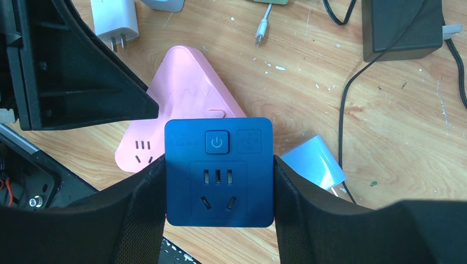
Moving the black adapter over to the blue cube socket requires a horizontal shift in the frame to the left.
For the black adapter versus the blue cube socket in the camera frame, the vertical direction is up.
